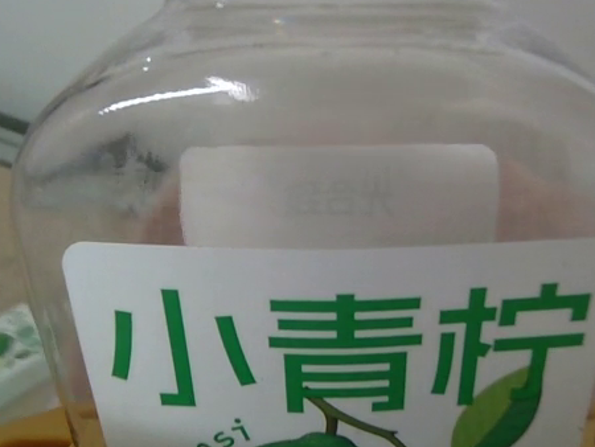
- the point at column 57, row 429 further from lens than the point at column 62, row 21
- no
- Depth reading at the point at column 287, row 329?
- Its depth is about 51mm.
- What's the depth to the point at column 238, row 364?
- It's about 53mm away.
- How far into the scene is the point at column 90, row 40, counting from the camera?
- The depth is 538mm.
